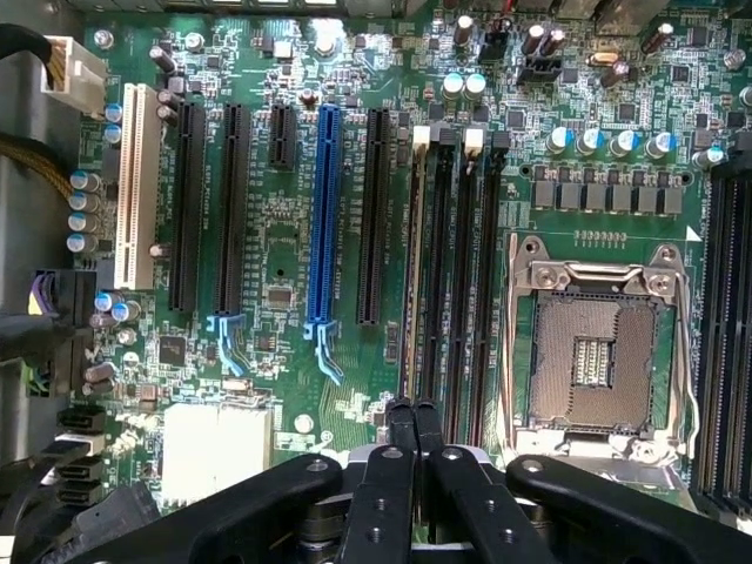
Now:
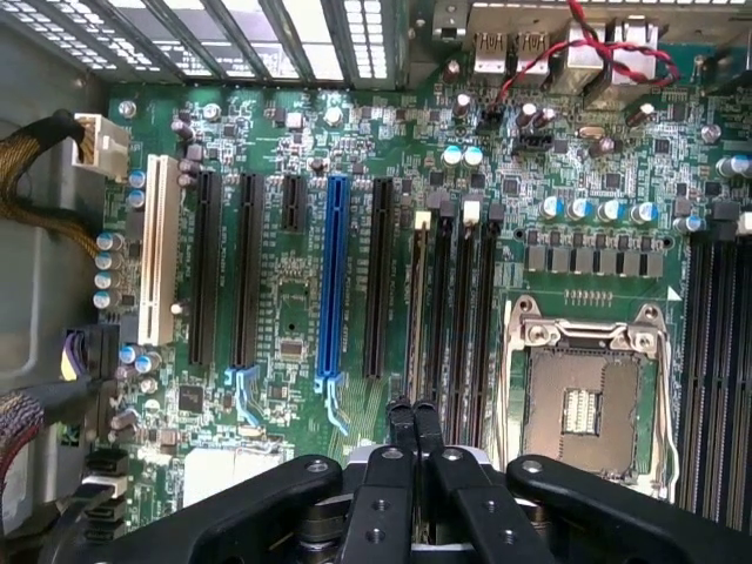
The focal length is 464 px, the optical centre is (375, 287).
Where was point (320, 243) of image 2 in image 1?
[310, 182]
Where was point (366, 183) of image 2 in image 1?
[360, 117]
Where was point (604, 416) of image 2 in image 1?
[617, 366]
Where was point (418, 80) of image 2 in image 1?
[417, 5]
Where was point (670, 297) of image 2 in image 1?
[689, 238]
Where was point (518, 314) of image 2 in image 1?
[524, 257]
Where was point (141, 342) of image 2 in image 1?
[117, 287]
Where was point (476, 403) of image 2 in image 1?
[479, 352]
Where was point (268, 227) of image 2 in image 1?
[255, 165]
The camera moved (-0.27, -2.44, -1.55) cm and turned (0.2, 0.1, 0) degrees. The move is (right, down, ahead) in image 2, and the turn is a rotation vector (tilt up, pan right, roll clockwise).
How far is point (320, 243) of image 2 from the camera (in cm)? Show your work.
Same point in image 1: (310, 182)
Lens distortion: small
Without the rotation = (310, 182) rotated by (-0.2, -0.1, 0) degrees = (309, 184)
Disparity in y = 184 − 243 = -59 px
Pixels from centre = 184 − 287 = -103 px
Depth = (focal length × move down − pixels from centre × move ahead) / disparity = (464 × (-2.44) − (-103) × (-1.55)) / (-59) = (-1132.16 − 159.65) / (-59) = -1291.81 / (-59) = 21.9 cm
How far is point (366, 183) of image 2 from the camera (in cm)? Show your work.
Same point in image 1: (360, 117)
Lens distortion: small
Without the rotation = (360, 117) rotated by (-0.2, -0.1, 0) degrees = (359, 119)
Disparity in y = 119 − 183 = -64 px
Pixels from centre = 119 − 287 = -168 px
Depth = (focal length × move down − pixels from centre × move ahead) / disparity = (464 × (-2.44) − (-168) × (-1.55)) / (-64) = (-1132.16 − 260.4) / (-64) = -1392.56 / (-64) = 21.8 cm
